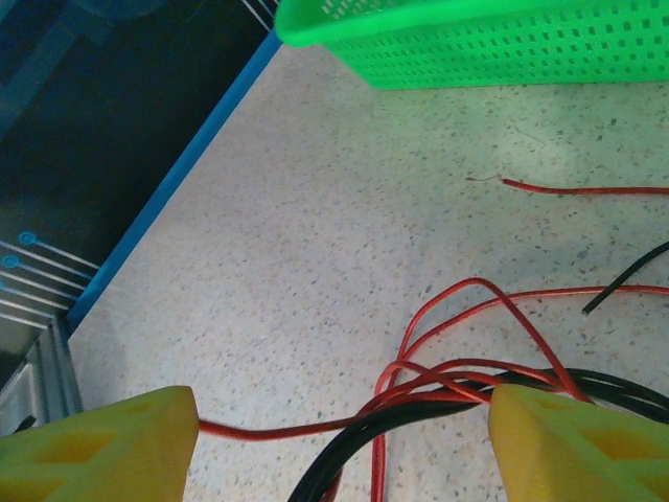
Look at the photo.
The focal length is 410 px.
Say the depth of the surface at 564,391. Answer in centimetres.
17.5 cm
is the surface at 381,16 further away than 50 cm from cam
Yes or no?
no
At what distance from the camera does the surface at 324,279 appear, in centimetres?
30.7 cm
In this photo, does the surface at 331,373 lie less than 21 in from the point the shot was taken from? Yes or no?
yes
